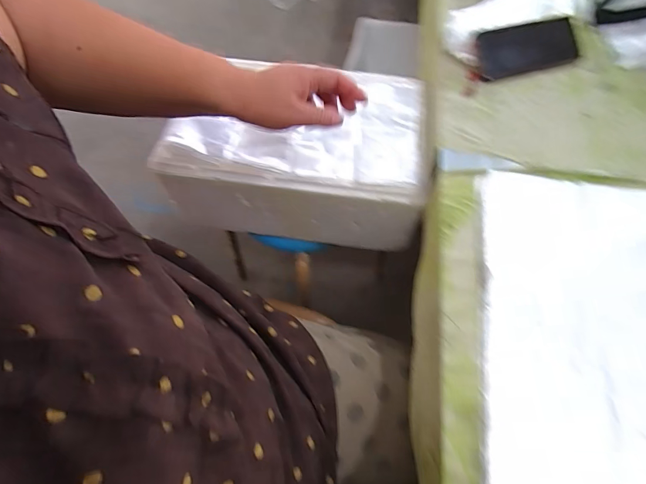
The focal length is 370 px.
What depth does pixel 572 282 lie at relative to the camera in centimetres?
37.4

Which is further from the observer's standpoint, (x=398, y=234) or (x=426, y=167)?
(x=398, y=234)

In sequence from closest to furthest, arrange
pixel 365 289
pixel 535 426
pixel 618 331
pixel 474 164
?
pixel 535 426 → pixel 618 331 → pixel 474 164 → pixel 365 289

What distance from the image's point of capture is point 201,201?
0.59m

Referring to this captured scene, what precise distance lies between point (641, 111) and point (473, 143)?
0.23 meters

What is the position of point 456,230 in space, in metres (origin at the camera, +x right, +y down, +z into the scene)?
(0.155, -0.013, 0.421)

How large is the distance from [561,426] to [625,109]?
43.7cm

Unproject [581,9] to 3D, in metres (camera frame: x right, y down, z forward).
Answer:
(0.447, -0.401, 0.623)

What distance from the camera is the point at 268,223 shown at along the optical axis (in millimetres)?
619

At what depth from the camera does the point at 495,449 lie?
0.31m

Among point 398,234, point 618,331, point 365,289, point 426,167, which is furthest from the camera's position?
point 365,289

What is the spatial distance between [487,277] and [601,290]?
4.40 inches

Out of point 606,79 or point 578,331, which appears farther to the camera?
point 606,79

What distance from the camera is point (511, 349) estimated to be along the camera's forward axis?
13.63 inches

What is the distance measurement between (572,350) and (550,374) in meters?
0.03

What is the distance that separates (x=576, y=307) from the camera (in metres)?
0.36

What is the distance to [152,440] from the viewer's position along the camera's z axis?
18.2 centimetres

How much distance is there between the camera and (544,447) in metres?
0.31

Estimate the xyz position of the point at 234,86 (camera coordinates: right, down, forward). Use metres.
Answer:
(-0.089, -0.158, 0.373)

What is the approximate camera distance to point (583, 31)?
586mm

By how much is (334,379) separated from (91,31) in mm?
415

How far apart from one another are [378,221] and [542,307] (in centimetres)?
25.7

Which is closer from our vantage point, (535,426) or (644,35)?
(535,426)
